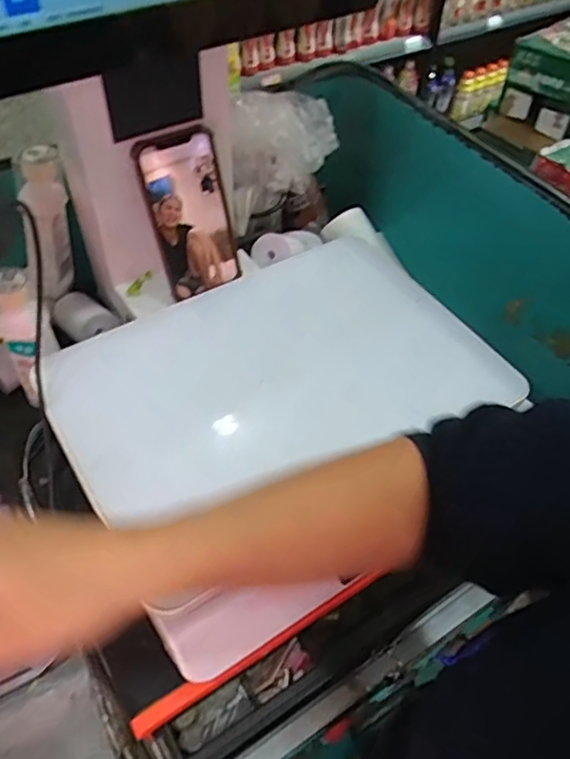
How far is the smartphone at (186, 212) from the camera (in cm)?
54.8
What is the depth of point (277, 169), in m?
0.579
